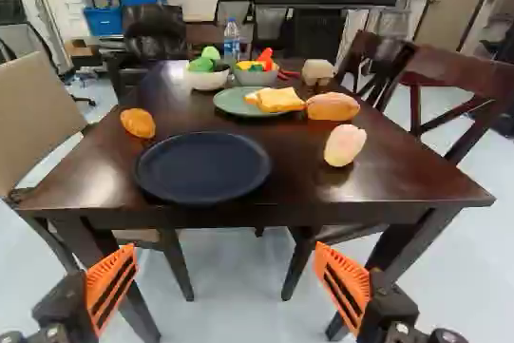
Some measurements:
Question: How wide does the golden-brown croissant at (139, 123) measure? Roughly is fine. Spell it out.
Answer: Three inches

Question: Please estimate how far the bottle at (233, 43) lies from the empty dark blue plate at (202, 167). Roughly is fine. Spell it out.
Answer: Twenty-seven inches

Question: Which of the dark table at (293, 191) and the golden-brown croissant at (139, 123) is the camera farther from?
Answer: The golden-brown croissant

